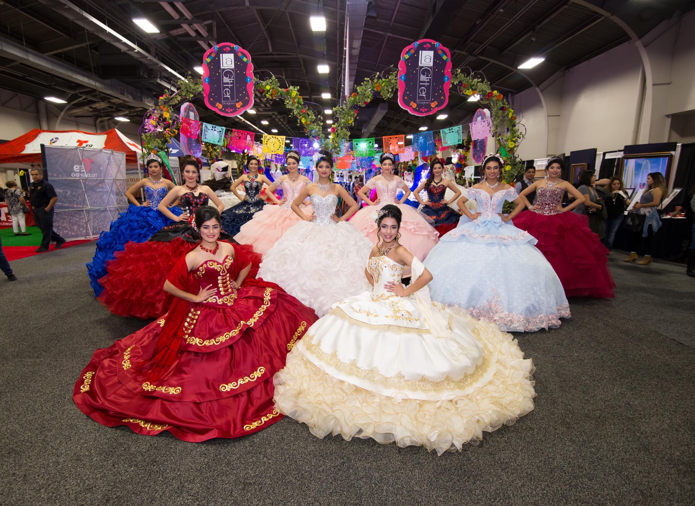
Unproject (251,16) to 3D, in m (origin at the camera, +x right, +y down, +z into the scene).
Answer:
(-3.00, -7.42, 10.84)

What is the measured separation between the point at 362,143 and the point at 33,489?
445 inches

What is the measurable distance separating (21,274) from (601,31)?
15750 mm

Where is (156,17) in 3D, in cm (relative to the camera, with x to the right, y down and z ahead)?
(-546, -674, 986)

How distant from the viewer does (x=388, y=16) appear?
10.0 metres

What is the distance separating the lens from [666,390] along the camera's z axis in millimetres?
3072

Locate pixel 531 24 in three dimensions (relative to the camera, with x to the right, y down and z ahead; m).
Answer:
(5.17, -6.42, 9.70)

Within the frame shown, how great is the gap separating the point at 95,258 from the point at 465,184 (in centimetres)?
940

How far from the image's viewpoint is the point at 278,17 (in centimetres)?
1094

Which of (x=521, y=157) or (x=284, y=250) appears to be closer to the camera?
(x=284, y=250)

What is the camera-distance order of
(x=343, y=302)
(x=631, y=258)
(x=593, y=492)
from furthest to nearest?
(x=631, y=258) > (x=343, y=302) > (x=593, y=492)

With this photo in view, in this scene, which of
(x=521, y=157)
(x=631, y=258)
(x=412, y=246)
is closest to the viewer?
(x=412, y=246)

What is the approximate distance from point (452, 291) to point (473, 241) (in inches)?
34.8

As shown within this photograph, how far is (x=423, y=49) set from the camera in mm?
6598

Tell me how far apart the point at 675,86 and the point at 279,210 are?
10.5 metres

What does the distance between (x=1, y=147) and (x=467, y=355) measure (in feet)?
58.6

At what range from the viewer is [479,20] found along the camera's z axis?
928 centimetres

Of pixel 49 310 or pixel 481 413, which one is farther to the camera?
pixel 49 310

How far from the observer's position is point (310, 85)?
18.8 metres

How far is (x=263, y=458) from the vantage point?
233 cm

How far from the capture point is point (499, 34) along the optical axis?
410 inches

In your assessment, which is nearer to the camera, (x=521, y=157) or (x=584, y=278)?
(x=584, y=278)

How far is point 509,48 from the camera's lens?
11273 mm
